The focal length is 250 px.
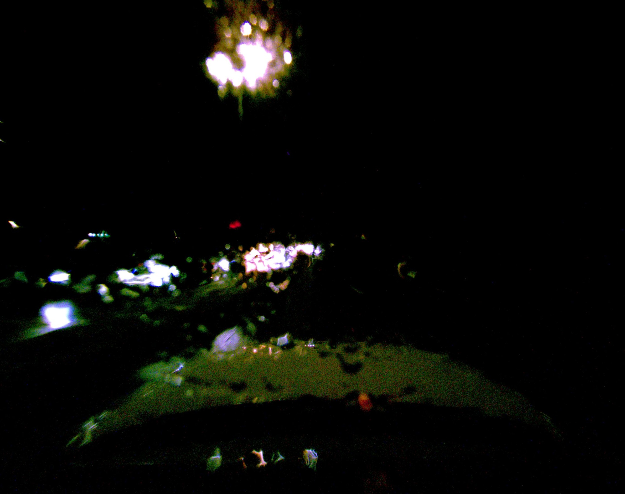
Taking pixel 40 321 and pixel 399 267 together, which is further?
pixel 399 267

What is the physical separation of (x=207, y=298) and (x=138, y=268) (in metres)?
3.62

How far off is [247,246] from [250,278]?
111 inches

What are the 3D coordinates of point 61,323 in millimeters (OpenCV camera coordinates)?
(-5525, 1661, 5741)

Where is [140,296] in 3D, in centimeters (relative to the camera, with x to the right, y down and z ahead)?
(-604, 169, 909)

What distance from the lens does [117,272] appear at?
8.88 metres

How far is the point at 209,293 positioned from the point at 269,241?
3.27m

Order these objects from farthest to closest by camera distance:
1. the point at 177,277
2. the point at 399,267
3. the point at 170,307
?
the point at 399,267 > the point at 177,277 > the point at 170,307

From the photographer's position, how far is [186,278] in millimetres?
10520

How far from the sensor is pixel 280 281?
12.1 meters

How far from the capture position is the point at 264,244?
10.6 m

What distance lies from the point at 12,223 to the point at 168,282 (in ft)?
97.3

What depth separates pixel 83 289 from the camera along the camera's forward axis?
32.4 ft

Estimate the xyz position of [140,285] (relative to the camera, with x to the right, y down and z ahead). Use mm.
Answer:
(-6043, 1322, 9110)

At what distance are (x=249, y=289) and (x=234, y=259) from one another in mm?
7869

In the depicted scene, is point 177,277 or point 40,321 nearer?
point 40,321

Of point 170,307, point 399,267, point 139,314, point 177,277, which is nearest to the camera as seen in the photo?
point 139,314

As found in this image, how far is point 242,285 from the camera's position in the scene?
1007cm

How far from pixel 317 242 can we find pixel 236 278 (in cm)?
5500

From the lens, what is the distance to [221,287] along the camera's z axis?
9.76 metres

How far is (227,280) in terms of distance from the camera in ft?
38.6

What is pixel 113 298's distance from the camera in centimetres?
883

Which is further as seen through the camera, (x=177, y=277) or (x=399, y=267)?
(x=399, y=267)
